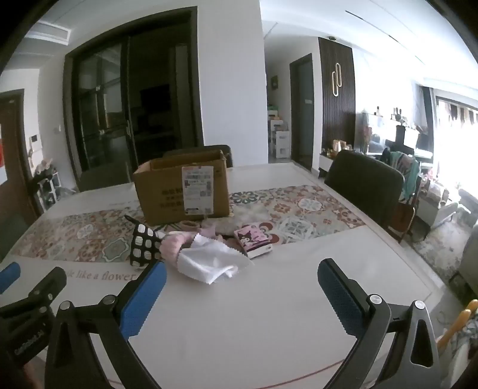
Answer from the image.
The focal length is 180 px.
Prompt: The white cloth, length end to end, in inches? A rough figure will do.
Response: Around 4 in, longest side.

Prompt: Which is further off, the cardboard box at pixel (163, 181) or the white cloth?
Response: The cardboard box lies farther out.

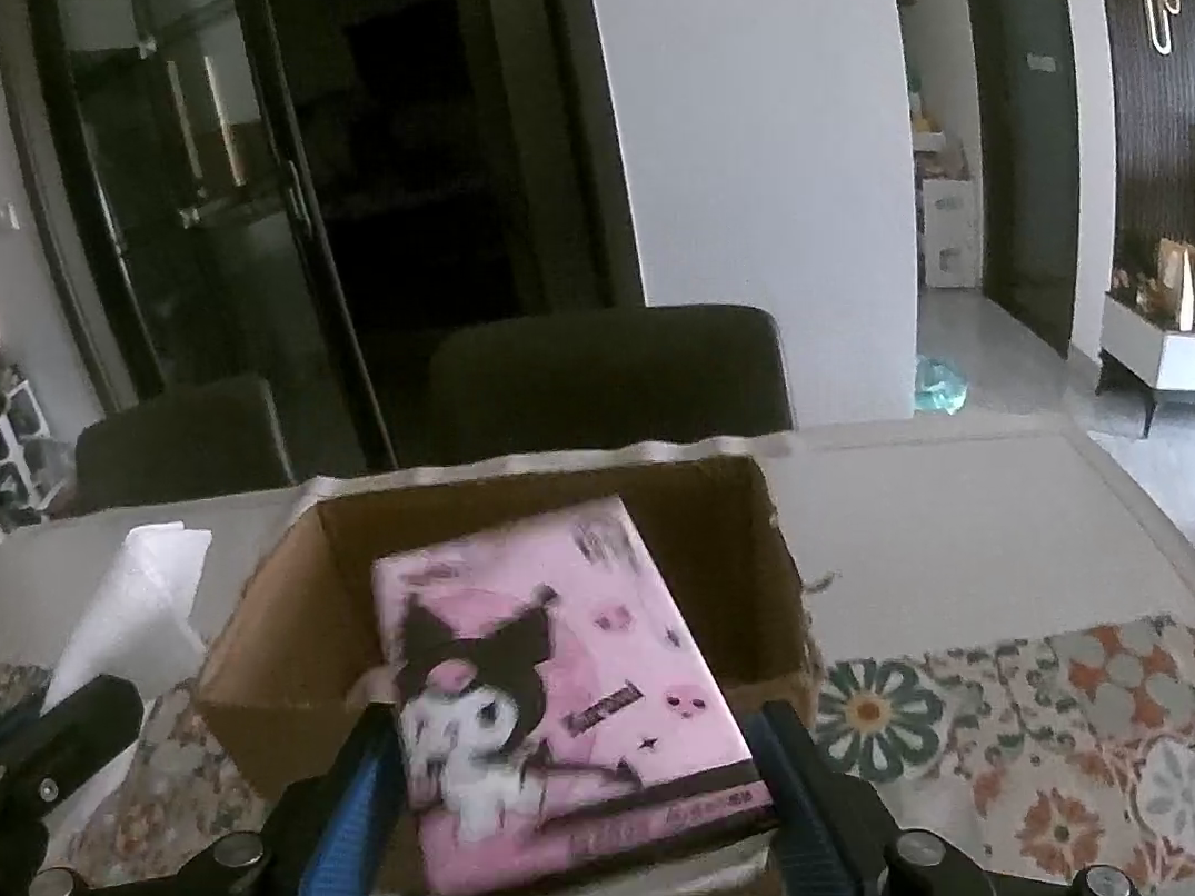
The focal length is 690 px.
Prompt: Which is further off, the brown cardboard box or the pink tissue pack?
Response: The brown cardboard box lies farther out.

